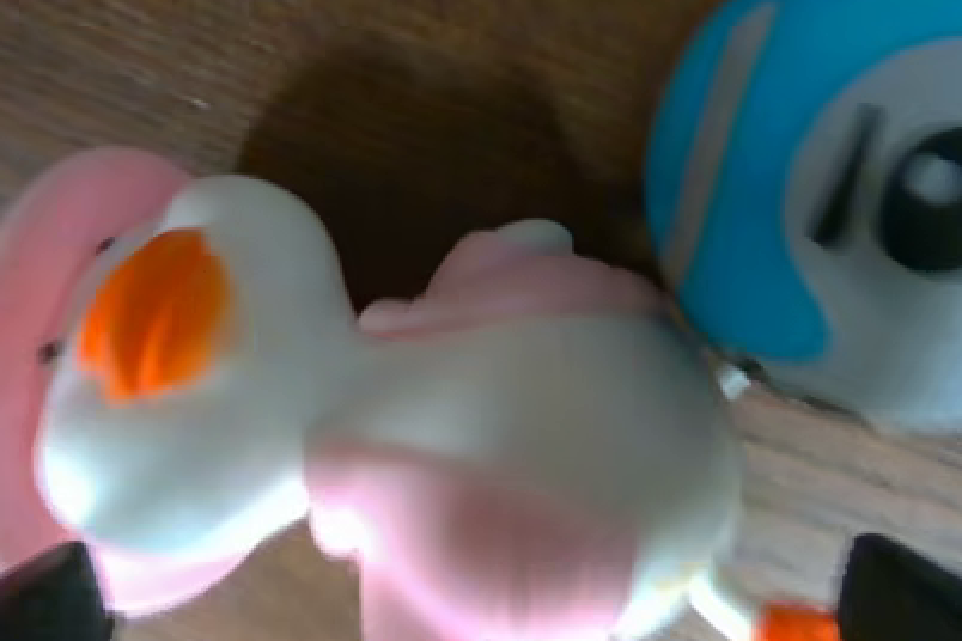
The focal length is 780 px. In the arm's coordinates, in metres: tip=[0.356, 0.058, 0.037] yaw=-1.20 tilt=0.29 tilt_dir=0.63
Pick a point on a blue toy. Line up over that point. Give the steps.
Blue toy: at (939, 171)
Going straight down, the gripper lands at: (473, 580)
Error right in the image ≈ 0.045 m
Error up in the image ≈ 0.049 m
Image right, in the arm's axes = (cos(yaw), sin(yaw)) = (cos(-1.20), sin(-1.20)) = (0.362, -0.932)
Image up, in the arm's axes = (-sin(yaw), cos(yaw)) = (0.932, 0.362)
Move = error right × image right + error up × image up = 0.045 × (0.362, -0.932) + 0.049 × (0.932, 0.362) = (0.062, -0.024) m
Goal = tip + move = (0.356, 0.058) + (0.062, -0.024) = (0.418, 0.034) m
Distance to move = √(0.062² + (-0.024)²) = 0.066 m
Already lined up (within 0.02 m)? 0.066 ≥ 0.02, so no
